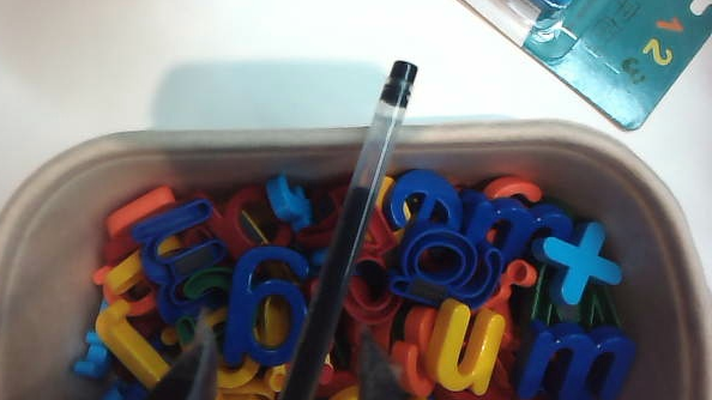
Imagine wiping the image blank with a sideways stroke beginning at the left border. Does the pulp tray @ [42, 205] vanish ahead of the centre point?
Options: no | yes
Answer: yes
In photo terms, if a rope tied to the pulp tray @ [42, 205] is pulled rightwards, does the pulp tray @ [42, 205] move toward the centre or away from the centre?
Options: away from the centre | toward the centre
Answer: toward the centre
